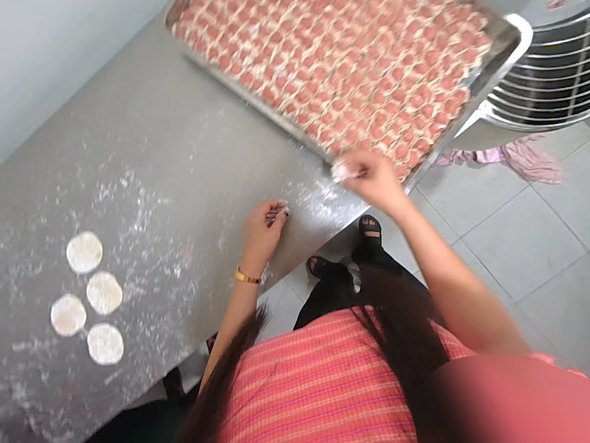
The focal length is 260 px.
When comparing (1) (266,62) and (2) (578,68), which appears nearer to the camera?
(1) (266,62)

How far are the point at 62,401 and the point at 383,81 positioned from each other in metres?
0.957

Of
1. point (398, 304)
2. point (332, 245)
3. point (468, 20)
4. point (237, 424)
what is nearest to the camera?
point (237, 424)

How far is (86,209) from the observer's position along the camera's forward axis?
59.0 cm

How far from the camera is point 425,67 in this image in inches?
19.26

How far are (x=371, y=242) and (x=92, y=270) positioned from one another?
105.6 centimetres

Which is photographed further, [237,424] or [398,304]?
[398,304]

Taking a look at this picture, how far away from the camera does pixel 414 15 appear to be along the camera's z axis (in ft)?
1.591

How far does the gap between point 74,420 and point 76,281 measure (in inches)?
12.13

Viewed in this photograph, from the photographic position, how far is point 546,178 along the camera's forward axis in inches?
48.35

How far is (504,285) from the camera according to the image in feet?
4.176

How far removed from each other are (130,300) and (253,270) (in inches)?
12.88

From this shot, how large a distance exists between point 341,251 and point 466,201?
2.104 feet

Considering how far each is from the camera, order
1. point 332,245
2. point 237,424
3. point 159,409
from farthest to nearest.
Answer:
point 332,245 → point 159,409 → point 237,424

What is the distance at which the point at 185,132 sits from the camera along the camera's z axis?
21.98 inches

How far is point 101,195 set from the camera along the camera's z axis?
58.7cm

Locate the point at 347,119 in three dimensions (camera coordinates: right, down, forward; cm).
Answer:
(10.1, -19.6, 50.9)

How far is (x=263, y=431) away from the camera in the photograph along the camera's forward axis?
0.207 m

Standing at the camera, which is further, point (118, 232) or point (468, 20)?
point (118, 232)

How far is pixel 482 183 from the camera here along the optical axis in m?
1.268

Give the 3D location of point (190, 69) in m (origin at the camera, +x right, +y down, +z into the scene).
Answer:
(-0.212, -0.309, 0.538)

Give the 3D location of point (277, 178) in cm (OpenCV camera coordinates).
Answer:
(-3.6, -9.0, 55.0)
